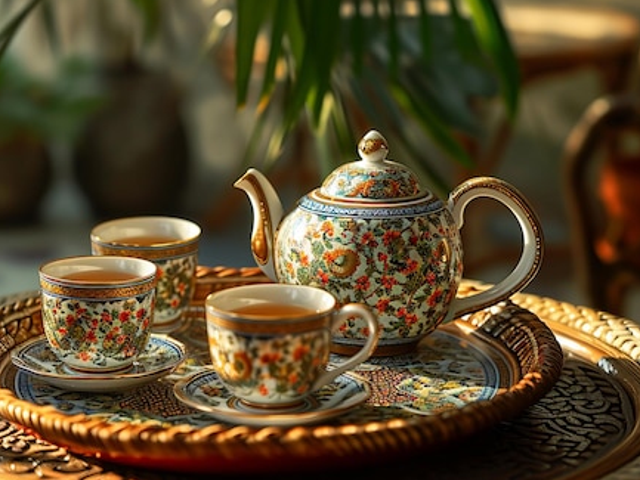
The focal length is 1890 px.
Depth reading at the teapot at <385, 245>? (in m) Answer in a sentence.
It's about 1.2 metres away.
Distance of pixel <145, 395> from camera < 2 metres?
Yes
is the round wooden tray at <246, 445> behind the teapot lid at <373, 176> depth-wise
No
